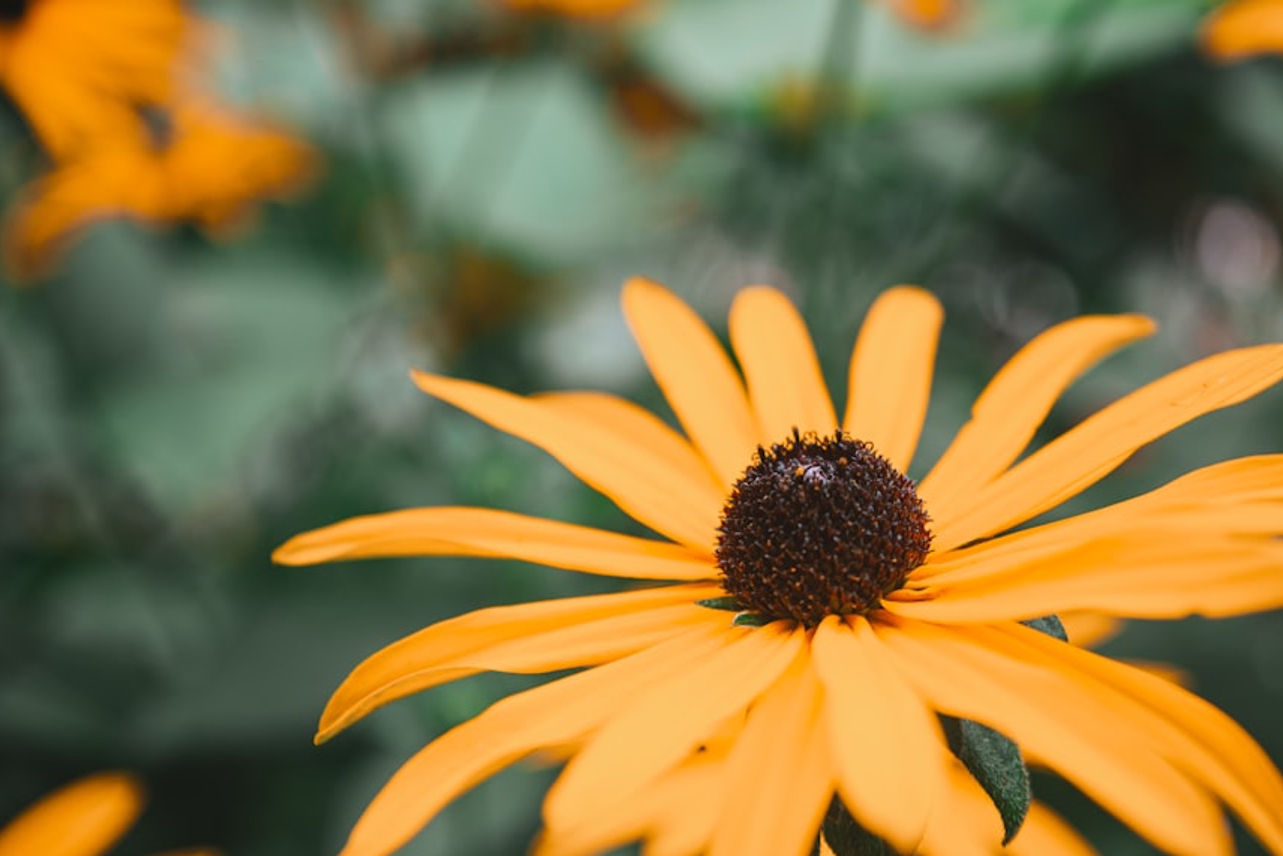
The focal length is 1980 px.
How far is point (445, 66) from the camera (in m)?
0.36
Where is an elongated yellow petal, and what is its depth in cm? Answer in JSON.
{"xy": [1214, 508], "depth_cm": 13.8}
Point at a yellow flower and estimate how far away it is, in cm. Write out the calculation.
Pixel: (158, 183)
Opposite edges: (5, 225), (305, 144)
Size in the image = √((305 - 5)² + (225 - 144)²) = 311 px
True size ≈ 4.7 cm
Depth = focal length · true size / size in the image = 1980 · 4.7 / 311 = 29.9 cm
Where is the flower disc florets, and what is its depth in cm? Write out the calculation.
Pixel: (820, 529)
Opposite edges: (715, 559), (921, 501)
Size in the image = √((921 - 715)² + (559 - 501)²) = 214 px
True size ≈ 1.7 cm
Depth = focal length · true size / size in the image = 1980 · 1.7 / 214 = 15.7 cm
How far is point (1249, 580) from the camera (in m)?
0.13
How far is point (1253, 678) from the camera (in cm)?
23.6
